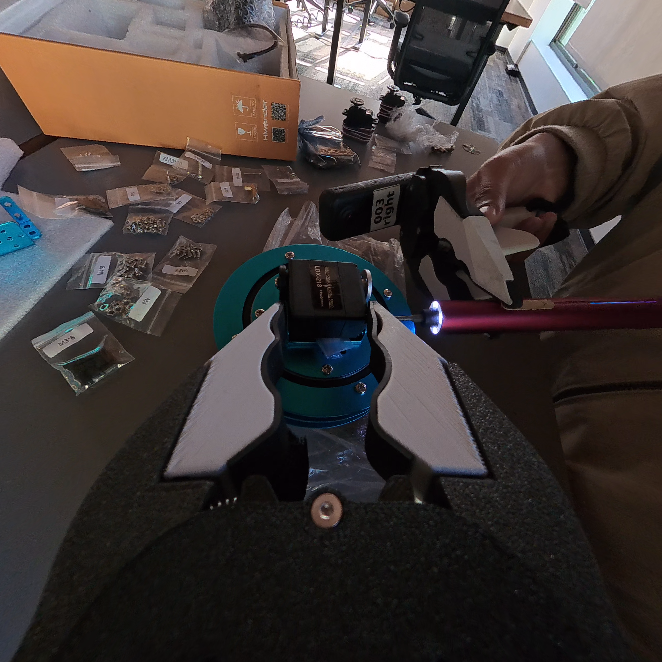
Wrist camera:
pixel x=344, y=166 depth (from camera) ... 40 cm.
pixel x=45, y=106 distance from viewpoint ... 29 cm.
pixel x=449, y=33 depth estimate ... 159 cm.
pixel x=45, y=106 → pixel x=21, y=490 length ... 38 cm.
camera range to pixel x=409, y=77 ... 176 cm.
